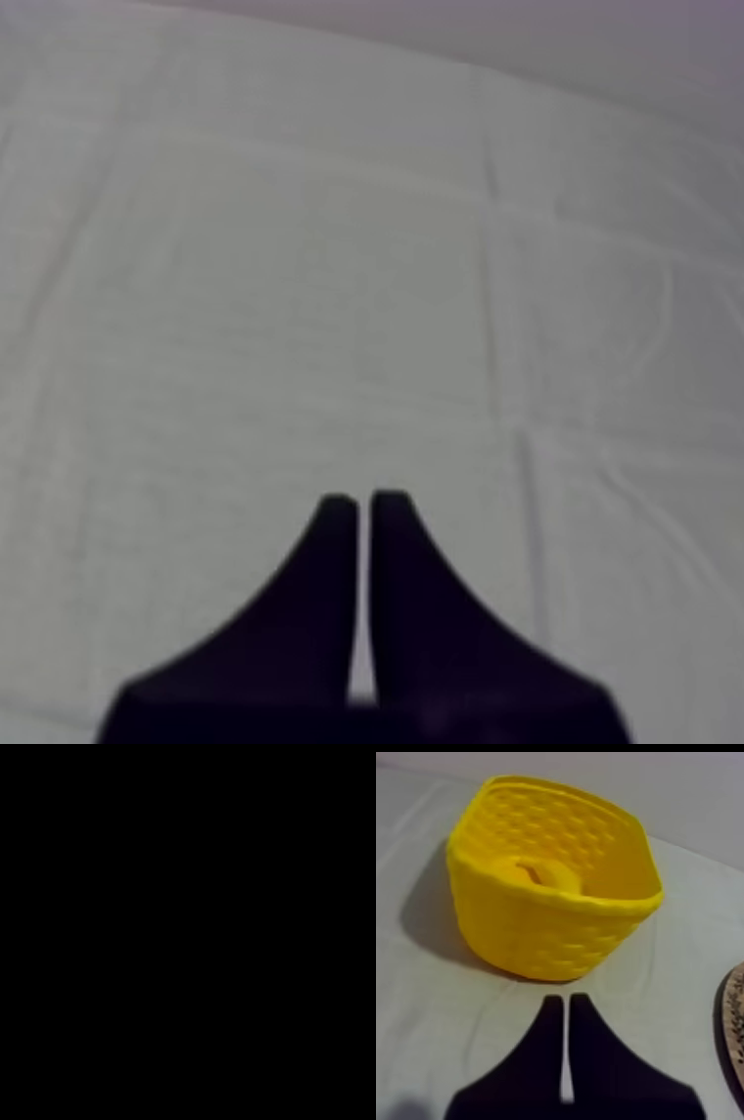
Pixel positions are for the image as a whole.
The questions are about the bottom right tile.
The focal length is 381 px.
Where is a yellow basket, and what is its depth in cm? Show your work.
Position in the image: (545, 943)
Edges: (448, 842), (643, 920)
Span in the image = sqrt((643 - 448)**2 + (920 - 842)**2) = 210 px
Actual span ~ 18.1 cm
Depth = focal length * actual span / span in the image = 381 * 18.1 / 210 = 32.8 cm
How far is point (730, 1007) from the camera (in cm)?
40.3
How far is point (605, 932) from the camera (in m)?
0.319
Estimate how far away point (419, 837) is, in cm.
51.4
